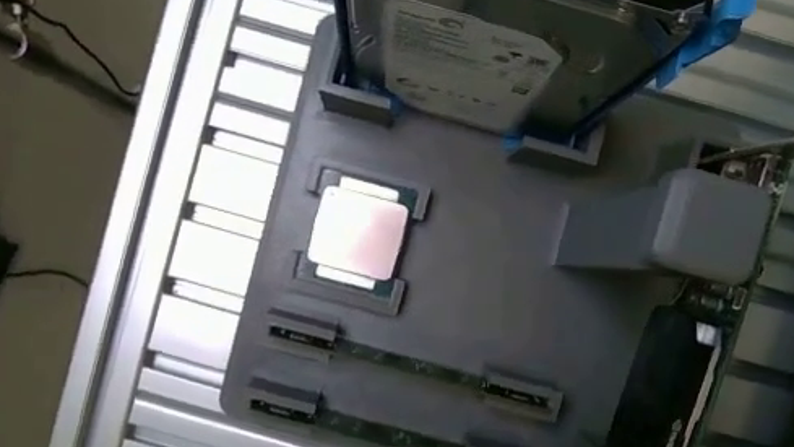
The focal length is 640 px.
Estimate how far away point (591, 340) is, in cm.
31.6
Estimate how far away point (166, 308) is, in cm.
33.0
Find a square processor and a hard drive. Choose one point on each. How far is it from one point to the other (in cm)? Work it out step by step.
Square processor: at (358, 228), depth ≈ 30.3 cm
Hard drive: at (520, 34), depth ≈ 19.5 cm
Offset in the image plane ≈ 7.2 cm
Depth offset = 30.3 - 19.5 = 10.8 cm
Total distance = √(offset in the image plane² + depth offset²) = √(7.2² + 10.8²) = 13.0 cm
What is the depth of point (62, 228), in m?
1.175
